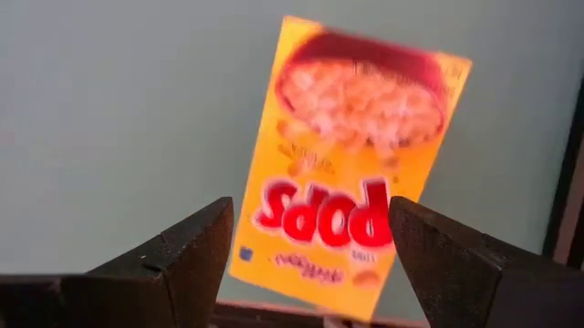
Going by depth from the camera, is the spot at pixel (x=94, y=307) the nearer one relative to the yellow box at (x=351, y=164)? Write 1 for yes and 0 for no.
1

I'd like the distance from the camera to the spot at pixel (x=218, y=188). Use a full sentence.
By my estimate, the spot at pixel (x=218, y=188) is 223 mm from the camera.

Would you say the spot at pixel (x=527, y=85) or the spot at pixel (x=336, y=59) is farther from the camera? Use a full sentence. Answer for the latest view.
Measured from the camera, the farther of the spot at pixel (x=527, y=85) and the spot at pixel (x=336, y=59) is the spot at pixel (x=527, y=85).

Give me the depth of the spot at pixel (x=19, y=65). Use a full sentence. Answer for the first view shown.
The spot at pixel (x=19, y=65) sits 223 mm from the camera.

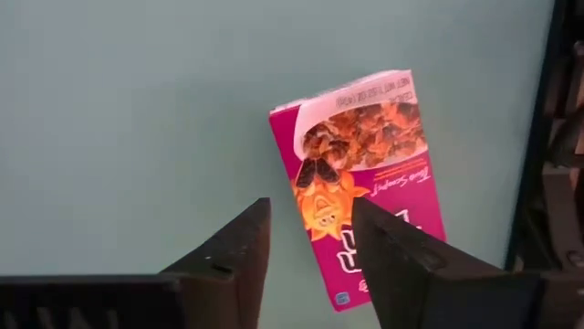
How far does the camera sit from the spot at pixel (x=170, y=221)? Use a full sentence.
The spot at pixel (x=170, y=221) sits 200 mm from the camera.

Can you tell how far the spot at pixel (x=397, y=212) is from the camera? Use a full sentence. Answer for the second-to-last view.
The spot at pixel (x=397, y=212) has a depth from the camera of 100 mm.

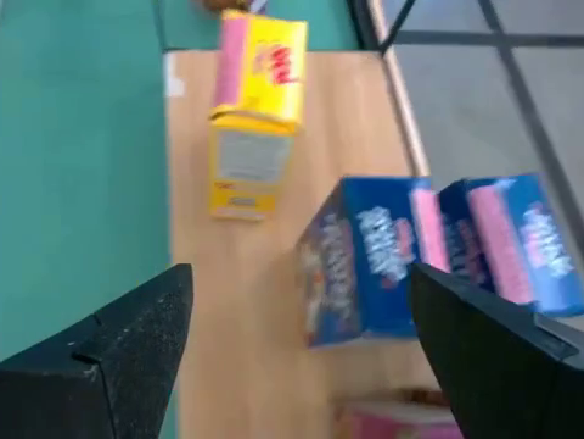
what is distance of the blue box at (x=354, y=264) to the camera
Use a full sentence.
The blue box at (x=354, y=264) appears at a camera distance of 184 mm.

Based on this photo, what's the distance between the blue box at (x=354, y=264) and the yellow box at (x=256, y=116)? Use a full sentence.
The segment joining the blue box at (x=354, y=264) and the yellow box at (x=256, y=116) has a length of 84 mm.

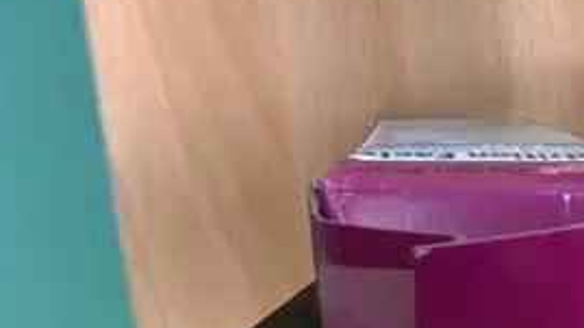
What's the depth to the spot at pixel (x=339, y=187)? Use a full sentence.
The z-distance from the camera to the spot at pixel (x=339, y=187) is 75 mm.

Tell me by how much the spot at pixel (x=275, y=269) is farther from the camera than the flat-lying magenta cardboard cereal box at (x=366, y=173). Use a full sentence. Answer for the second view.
The spot at pixel (x=275, y=269) is farther from the camera than the flat-lying magenta cardboard cereal box at (x=366, y=173) by 64 mm.

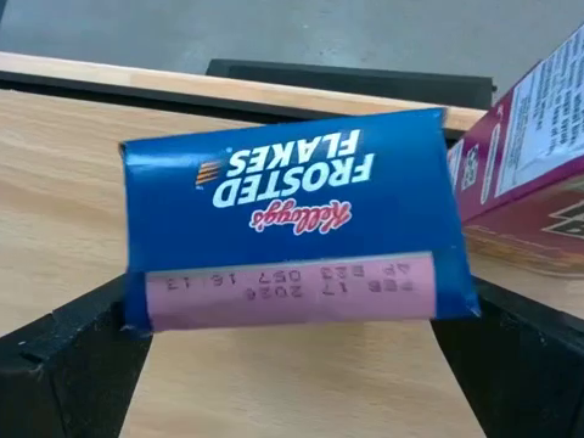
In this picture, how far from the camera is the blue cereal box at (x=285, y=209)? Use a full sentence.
Along the camera's viewing axis, the blue cereal box at (x=285, y=209) is 75 mm out.

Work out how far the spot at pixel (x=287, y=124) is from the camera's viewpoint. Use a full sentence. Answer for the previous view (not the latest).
The spot at pixel (x=287, y=124) has a depth from the camera of 196 mm.

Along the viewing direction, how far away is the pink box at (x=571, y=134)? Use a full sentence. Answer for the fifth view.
The camera sees the pink box at (x=571, y=134) at a depth of 93 mm.

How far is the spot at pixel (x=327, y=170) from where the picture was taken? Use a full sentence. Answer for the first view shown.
The estimated depth of the spot at pixel (x=327, y=170) from the camera is 128 mm.

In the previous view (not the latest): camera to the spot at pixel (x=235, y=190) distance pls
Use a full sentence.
Along the camera's viewing axis, the spot at pixel (x=235, y=190) is 195 mm out.

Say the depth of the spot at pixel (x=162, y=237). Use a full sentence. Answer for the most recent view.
The spot at pixel (x=162, y=237) lies at roughly 76 mm from the camera.

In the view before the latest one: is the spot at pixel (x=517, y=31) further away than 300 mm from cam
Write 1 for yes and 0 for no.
0

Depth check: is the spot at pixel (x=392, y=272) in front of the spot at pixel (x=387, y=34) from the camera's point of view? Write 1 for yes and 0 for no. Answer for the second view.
1

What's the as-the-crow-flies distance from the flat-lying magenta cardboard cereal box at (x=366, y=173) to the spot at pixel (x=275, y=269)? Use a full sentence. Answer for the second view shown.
As the crow flies, the flat-lying magenta cardboard cereal box at (x=366, y=173) to the spot at pixel (x=275, y=269) is 107 mm.

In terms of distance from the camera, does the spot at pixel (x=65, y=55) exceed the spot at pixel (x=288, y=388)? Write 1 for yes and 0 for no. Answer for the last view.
1

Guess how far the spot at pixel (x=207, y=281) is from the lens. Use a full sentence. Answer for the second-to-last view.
By my estimate, the spot at pixel (x=207, y=281) is 194 mm from the camera.

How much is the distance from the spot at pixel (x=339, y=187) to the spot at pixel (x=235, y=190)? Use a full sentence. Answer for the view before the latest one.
The segment joining the spot at pixel (x=339, y=187) and the spot at pixel (x=235, y=190) has a length of 121 mm.

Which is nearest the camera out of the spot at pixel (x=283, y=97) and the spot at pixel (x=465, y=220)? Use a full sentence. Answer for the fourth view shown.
Between the spot at pixel (x=283, y=97) and the spot at pixel (x=465, y=220), the one closer to the camera is the spot at pixel (x=465, y=220).

